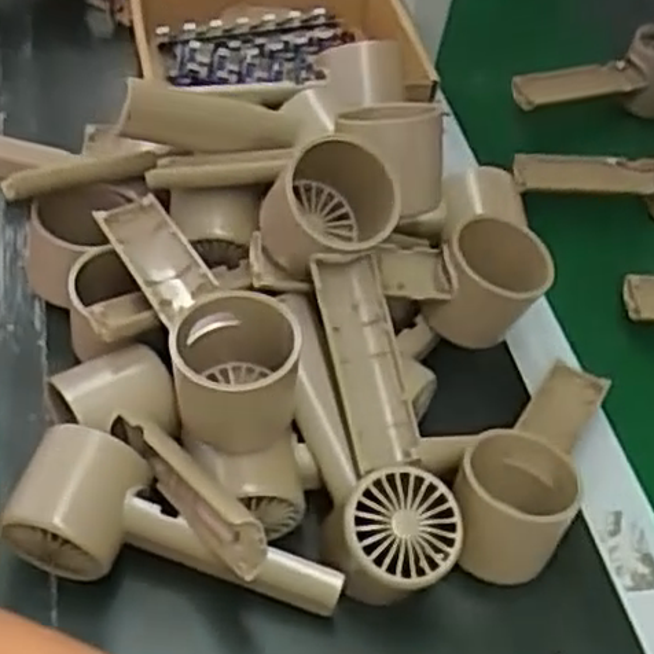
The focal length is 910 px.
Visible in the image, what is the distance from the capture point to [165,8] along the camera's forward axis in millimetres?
737

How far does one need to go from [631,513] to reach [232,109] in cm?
30.8

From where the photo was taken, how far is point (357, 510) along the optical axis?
0.408 meters

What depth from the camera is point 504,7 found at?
1.030 metres

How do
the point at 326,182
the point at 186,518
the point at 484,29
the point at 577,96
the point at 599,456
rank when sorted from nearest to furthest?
the point at 186,518
the point at 326,182
the point at 599,456
the point at 577,96
the point at 484,29

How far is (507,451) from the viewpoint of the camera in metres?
0.453

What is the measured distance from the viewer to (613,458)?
1.667 ft

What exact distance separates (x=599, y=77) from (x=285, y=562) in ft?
1.632

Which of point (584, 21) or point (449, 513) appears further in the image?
point (584, 21)

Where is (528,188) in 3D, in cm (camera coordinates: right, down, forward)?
(13.8, -9.4, 62.7)

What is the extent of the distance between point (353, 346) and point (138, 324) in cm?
10.8

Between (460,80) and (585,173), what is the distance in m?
0.214

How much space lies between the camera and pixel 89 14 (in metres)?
0.752

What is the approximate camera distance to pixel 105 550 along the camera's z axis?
1.356 ft

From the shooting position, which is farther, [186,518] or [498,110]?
[498,110]

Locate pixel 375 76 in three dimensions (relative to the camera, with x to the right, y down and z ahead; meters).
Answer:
(0.033, -0.169, 0.615)

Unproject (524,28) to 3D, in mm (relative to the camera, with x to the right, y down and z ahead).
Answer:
(227, -344, 1057)

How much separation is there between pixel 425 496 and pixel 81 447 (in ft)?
0.524

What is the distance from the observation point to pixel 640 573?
1.535 feet

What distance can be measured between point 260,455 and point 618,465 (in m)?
0.211

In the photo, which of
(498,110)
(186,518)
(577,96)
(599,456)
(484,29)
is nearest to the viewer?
(186,518)

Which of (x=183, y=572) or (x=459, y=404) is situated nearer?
(x=183, y=572)

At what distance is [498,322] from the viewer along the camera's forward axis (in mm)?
487
